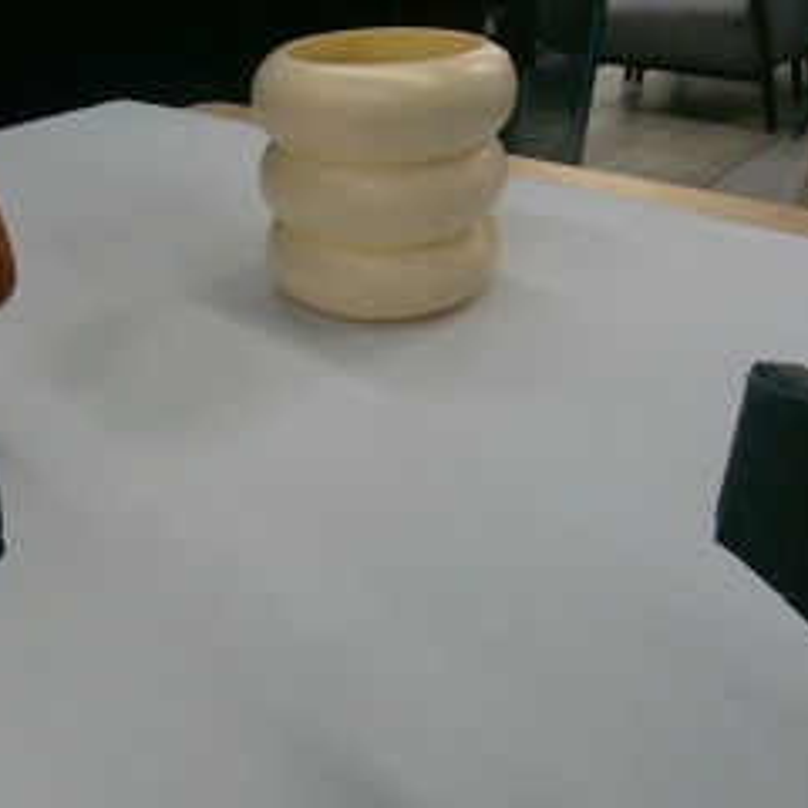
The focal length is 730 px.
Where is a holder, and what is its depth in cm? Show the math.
Location: (385, 166)
Endpoints: (260, 175), (506, 175)
Apparent span = 506 - 260 = 246 px
Real span: about 9.7 cm
Distance from the camera = focal length * real span / apparent span = 730 * 9.7 / 246 = 28.8 cm
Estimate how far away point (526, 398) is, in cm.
25.6
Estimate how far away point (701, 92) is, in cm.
339.6
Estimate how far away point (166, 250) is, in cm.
37.9
